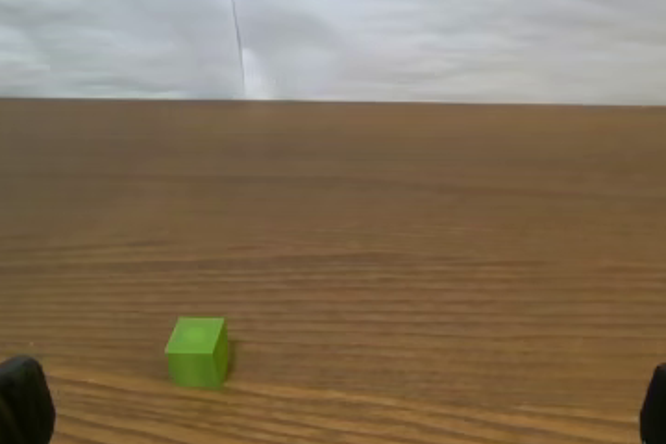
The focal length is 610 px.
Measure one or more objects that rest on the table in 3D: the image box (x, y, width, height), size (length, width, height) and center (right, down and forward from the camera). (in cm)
green cube: [166, 316, 63, 72], [2.9, 2.5, 2.5], [-7.2, 7.3, 33.6] cm

